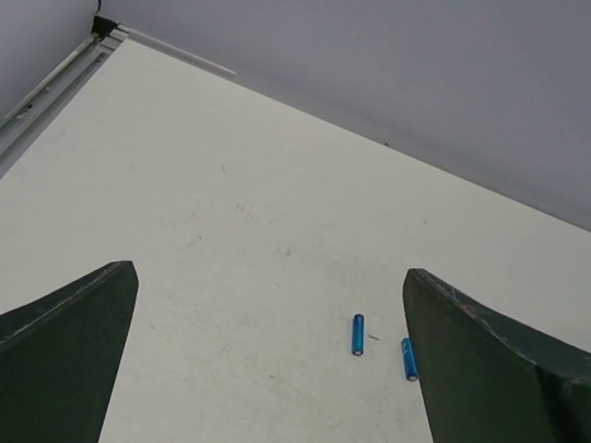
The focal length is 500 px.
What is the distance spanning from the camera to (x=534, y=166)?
0.810m

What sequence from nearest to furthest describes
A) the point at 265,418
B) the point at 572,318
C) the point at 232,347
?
1. the point at 265,418
2. the point at 232,347
3. the point at 572,318

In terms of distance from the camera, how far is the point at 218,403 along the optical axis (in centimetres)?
39.8

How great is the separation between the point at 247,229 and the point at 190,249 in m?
0.073

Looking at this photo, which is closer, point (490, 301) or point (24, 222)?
point (24, 222)

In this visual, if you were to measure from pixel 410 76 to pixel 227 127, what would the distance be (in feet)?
0.942

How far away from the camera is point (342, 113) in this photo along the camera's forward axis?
0.792m

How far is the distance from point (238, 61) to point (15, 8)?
332mm

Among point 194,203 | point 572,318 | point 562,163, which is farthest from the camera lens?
point 562,163

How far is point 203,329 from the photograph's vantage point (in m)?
0.437

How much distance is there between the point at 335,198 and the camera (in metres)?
0.634

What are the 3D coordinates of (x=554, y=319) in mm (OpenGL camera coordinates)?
(331, -125, -637)

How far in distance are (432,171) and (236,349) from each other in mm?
465

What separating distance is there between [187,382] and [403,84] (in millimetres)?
541

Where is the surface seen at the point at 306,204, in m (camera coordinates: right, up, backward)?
(0.014, 0.021, -0.606)

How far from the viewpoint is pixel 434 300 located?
0.400 feet

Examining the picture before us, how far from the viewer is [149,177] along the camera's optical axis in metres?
0.537

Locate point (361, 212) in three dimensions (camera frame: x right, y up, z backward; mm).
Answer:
(83, 12, -635)

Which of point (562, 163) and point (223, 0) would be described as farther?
point (562, 163)

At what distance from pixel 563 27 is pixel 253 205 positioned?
0.471 m

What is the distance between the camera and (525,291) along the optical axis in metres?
0.652

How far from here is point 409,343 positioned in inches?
20.09
